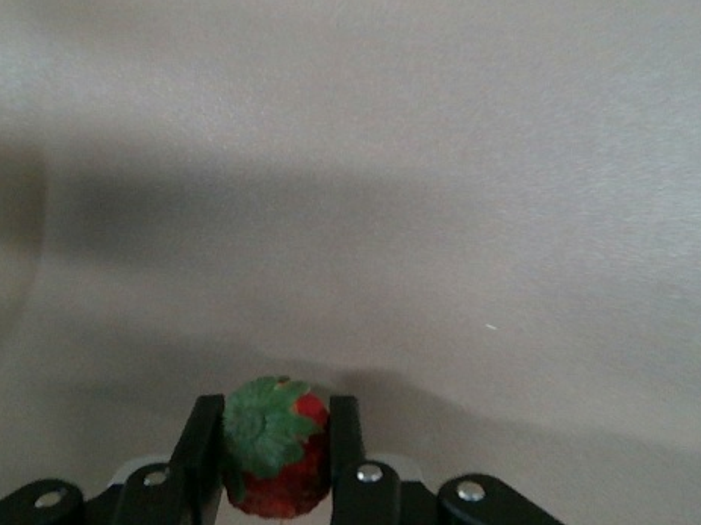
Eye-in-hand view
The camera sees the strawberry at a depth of 14 cm.
